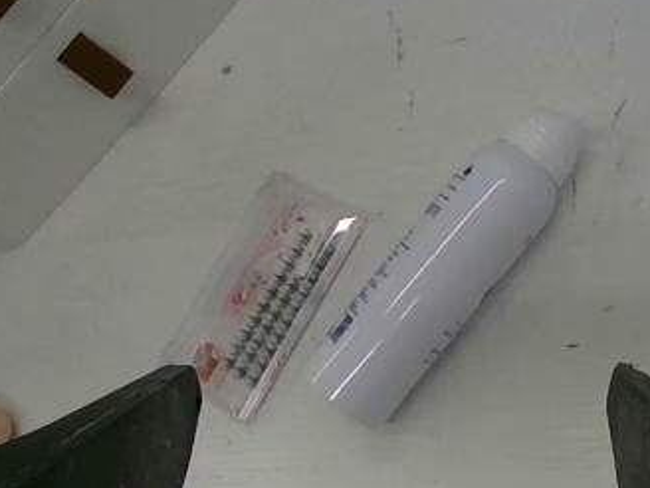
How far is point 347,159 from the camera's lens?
0.408 metres

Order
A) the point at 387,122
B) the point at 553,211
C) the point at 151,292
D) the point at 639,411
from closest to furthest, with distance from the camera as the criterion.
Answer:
the point at 639,411 < the point at 553,211 < the point at 387,122 < the point at 151,292

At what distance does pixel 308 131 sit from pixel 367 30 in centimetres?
6.5

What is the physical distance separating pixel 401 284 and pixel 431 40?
153mm

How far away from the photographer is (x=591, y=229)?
0.329 meters

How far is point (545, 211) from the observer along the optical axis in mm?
319

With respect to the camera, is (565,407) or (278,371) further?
(278,371)

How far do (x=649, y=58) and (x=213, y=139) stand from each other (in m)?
0.242

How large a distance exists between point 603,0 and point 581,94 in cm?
5.0

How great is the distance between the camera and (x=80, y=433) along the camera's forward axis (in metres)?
0.111

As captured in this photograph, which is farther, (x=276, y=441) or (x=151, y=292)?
(x=151, y=292)

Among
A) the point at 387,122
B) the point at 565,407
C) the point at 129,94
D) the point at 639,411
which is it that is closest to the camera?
the point at 639,411

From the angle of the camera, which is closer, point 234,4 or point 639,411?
point 639,411

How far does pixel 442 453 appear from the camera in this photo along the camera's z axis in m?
0.328

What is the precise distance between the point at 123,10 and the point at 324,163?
14.4 cm

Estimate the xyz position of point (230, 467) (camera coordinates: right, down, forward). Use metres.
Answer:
(-0.045, 0.108, 0.380)

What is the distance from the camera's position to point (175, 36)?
18.93 inches

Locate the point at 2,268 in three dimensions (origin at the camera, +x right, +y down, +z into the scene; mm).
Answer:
(-198, 17, 514)

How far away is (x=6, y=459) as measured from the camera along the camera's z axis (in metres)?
0.101

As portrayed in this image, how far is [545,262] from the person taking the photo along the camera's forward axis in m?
0.334

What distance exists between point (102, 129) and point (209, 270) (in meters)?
0.124

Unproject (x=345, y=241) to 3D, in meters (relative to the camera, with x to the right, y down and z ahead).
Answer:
(0.011, -0.001, 0.391)

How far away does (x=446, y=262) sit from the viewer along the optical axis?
31.4 centimetres
